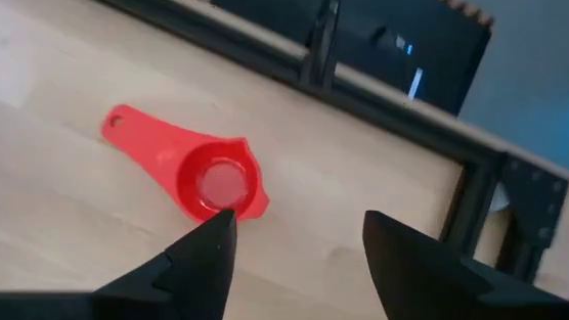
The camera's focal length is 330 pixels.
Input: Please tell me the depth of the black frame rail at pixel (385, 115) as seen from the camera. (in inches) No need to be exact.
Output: Approx. 10 inches.
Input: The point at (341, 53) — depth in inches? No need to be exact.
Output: Approx. 10 inches.
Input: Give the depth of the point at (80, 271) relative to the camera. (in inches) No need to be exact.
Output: Approx. 9 inches.
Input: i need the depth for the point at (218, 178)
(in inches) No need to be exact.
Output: Approx. 9 inches.
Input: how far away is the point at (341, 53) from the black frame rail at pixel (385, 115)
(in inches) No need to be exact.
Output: Approx. 2 inches.
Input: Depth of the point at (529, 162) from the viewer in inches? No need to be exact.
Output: Approx. 10 inches.
